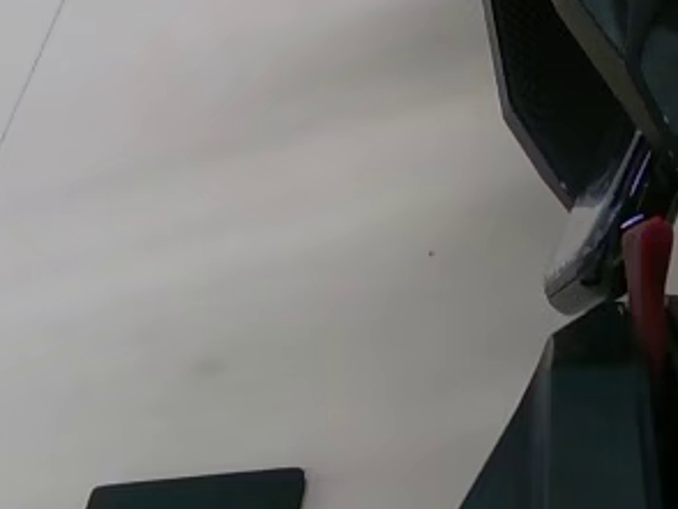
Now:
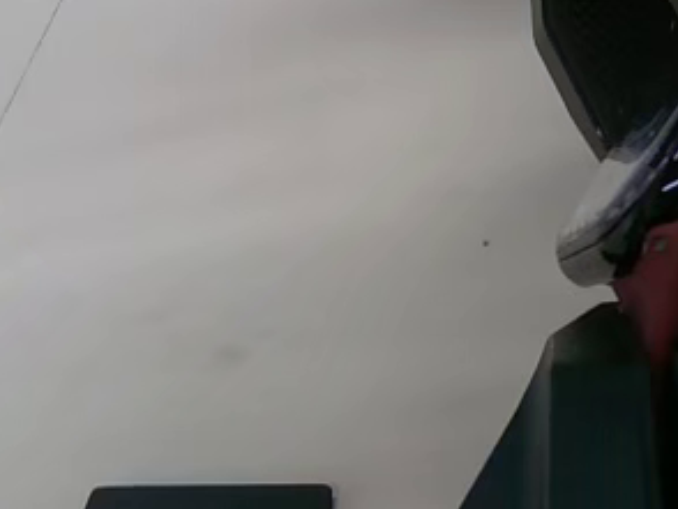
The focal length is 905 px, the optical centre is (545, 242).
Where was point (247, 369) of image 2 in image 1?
[227, 380]
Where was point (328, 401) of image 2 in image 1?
[300, 403]
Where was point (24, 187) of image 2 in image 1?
[12, 232]
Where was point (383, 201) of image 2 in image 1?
[343, 226]
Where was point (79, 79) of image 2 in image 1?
[59, 131]
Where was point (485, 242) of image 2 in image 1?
[433, 256]
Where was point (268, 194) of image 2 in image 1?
[239, 225]
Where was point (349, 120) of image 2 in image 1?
[309, 156]
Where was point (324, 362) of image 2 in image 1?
[294, 369]
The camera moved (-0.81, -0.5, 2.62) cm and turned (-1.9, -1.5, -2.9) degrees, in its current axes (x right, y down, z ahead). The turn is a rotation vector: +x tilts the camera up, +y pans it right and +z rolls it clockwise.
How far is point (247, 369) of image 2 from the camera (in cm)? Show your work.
In image 1: (227, 380)
Lens distortion: small
Corrected for the turn = (227, 380) rotated by (1.9, 1.5, 2.9) degrees = (249, 333)
Shift in y = 333 − 369 = -36 px
Pixels from centre = 333 − 242 = 91 px
Depth = (focal length × move down − pixels from centre × move ahead) / shift = (905 × (-0.5) − 91 × 2.62) / (-36) = (-452.5 − 238.42) / (-36) = -690.92 / (-36) = 19.2 cm
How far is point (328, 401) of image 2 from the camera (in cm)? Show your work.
In image 1: (300, 403)
Lens distortion: small
Corrected for the turn = (300, 403) rotated by (1.9, 1.5, 2.9) degrees = (319, 359)
Shift in y = 359 − 401 = -42 px
Pixels from centre = 359 − 242 = 117 px
Depth = (focal length × move down − pixels from centre × move ahead) / shift = (905 × (-0.5) − 117 × 2.62) / (-42) = (-452.5 − 306.54) / (-42) = -759.04 / (-42) = 18.1 cm
